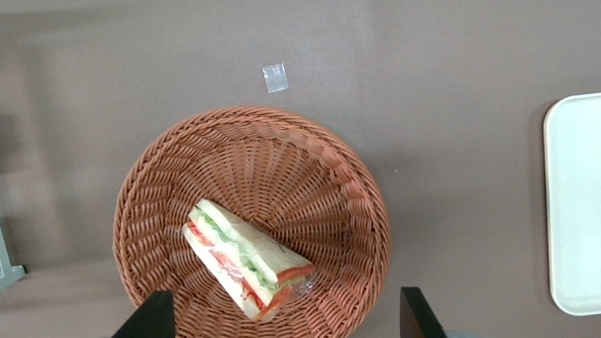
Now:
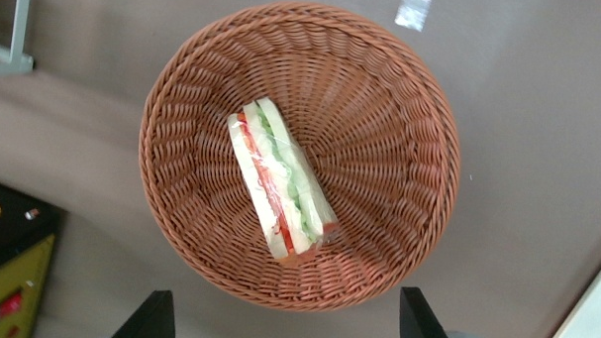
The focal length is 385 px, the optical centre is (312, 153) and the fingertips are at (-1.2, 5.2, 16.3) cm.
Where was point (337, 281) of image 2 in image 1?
[337, 312]
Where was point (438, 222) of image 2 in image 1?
[379, 222]
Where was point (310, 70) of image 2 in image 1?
[225, 161]
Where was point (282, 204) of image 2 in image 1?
[241, 274]
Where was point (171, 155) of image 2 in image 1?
[155, 281]
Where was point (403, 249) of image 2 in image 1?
[369, 257]
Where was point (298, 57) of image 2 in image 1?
[212, 156]
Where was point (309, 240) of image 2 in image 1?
[271, 290]
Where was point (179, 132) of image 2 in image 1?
[153, 260]
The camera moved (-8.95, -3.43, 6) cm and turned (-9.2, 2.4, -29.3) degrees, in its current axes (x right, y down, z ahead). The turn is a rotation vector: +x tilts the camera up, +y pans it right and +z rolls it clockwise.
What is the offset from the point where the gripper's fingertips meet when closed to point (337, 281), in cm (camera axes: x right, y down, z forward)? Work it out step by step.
Match in image 1: (337, 312)
Lens distortion: small
Without the rotation = (337, 312) rotated by (9.2, -2.4, 29.3) degrees = (259, 235)
Disparity in x = 259 - 337 = -78 px
Pixels from centre = 259 - 312 = -53 px
Depth = (focal length × move right - pixels from centre × move ahead) / disparity = (385 × (-8.95) - (-53) × 6) / (-78) = (-3445.75 - (-318)) / (-78) = -3127.75 / (-78) = 40.1 cm
Right of the camera = (x - centre x) × depth / focal length = (337 - 312) × 40.1 / 385 = 2.6 cm
Down from the camera = (y - centre y) × depth / focal length = (281 - 153) × 40.1 / 385 = 13.3 cm
From the fingertips = (right, down, depth) - fingertips = (2.6, 13.3, 40.1) - (-1.2, 5.2, 16.3) = (3.8, 8.1, 23.8) cm
Would closing now pinch that exact spot? no
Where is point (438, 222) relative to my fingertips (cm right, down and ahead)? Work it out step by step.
Match in image 1: (379, 222)
Lens distortion: small
Without the rotation = (379, 222) rotated by (9.2, -2.4, 29.3) degrees = (336, 181)
Disparity in x = 336 - 438 = -102 px
Pixels from centre = 336 - 312 = 24 px
Depth = (focal length × move right - pixels from centre × move ahead) / disparity = (385 × (-8.95) - 24 × 6) / (-102) = (-3445.75 - 144) / (-102) = -3589.75 / (-102) = 35.2 cm
Right of the camera = (x - centre x) × depth / focal length = (438 - 312) × 35.2 / 385 = 11.5 cm
Down from the camera = (y - centre y) × depth / focal length = (222 - 153) × 35.2 / 385 = 6.3 cm
From the fingertips = (right, down, depth) - fingertips = (11.5, 6.3, 35.2) - (-1.2, 5.2, 16.3) = (12.7, 1.1, 18.9) cm
Would closing now pinch that exact spot? no
